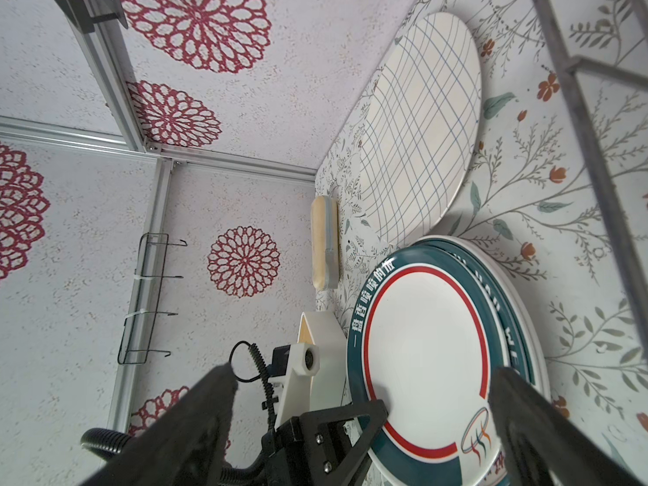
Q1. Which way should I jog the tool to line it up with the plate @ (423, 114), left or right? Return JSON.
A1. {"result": "right"}

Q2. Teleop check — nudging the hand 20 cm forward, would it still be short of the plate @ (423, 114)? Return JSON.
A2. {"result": true}

